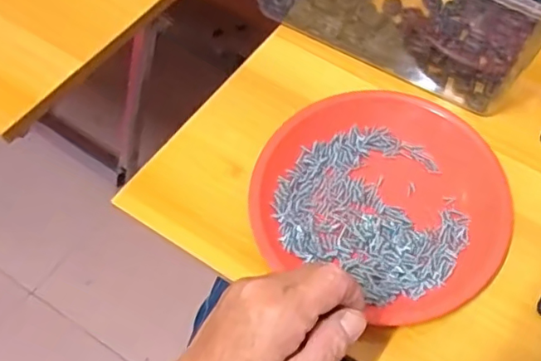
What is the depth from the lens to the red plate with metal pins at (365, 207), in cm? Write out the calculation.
Edge pixels: (247, 207), (513, 207)
Real size across the line of sight ≈ 21.0 cm
Apparent size = 513 - 247 = 266 px
Focal length ≈ 540 px
Distance from the camera = focal length * real size / apparent size = 540 * 21.0 / 266 = 42.6 cm
